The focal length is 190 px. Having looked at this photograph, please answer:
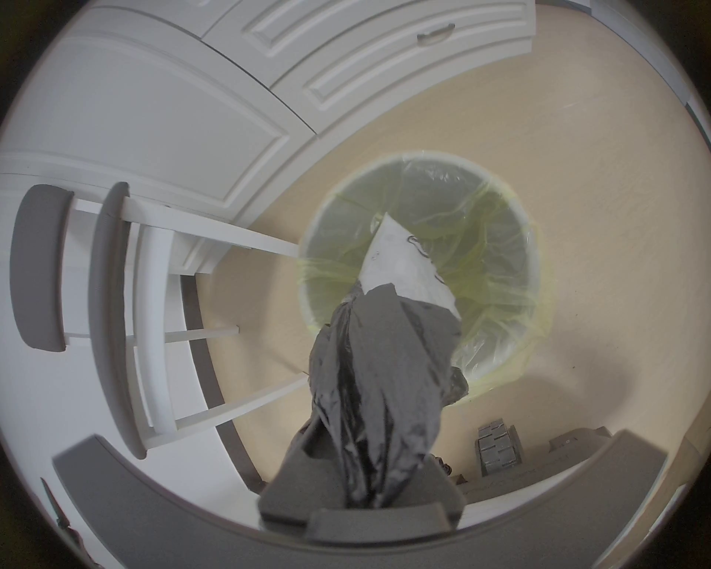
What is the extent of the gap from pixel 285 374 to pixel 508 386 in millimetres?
583

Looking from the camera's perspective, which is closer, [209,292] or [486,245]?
[486,245]

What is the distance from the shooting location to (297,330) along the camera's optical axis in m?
0.525

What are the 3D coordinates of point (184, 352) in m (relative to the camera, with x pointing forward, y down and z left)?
(0.706, 0.324, 0.822)

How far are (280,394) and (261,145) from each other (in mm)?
621

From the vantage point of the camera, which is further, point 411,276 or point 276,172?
point 276,172

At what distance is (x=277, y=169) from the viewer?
0.490 meters

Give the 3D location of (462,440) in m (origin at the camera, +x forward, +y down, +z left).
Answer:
(0.315, 0.339, -0.235)

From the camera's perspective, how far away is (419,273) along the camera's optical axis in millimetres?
123

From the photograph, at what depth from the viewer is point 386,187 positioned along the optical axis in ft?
0.641

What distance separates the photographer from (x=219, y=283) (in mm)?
755

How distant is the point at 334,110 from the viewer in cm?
37.9

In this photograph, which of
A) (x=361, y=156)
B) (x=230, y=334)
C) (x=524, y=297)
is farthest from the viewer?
(x=230, y=334)

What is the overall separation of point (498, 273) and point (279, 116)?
20.71 inches

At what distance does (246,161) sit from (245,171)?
35 mm

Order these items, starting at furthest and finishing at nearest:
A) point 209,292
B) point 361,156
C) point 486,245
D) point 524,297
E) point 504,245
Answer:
1. point 209,292
2. point 361,156
3. point 486,245
4. point 504,245
5. point 524,297

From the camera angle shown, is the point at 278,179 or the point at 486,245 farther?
the point at 278,179

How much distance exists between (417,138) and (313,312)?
0.477 meters

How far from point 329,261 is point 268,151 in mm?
425

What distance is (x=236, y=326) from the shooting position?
2.185 ft

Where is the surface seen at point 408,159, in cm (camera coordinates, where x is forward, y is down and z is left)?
(16.1, -12.0, -5.1)

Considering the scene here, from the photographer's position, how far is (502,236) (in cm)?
14.4

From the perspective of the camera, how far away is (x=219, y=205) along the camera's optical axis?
0.493m
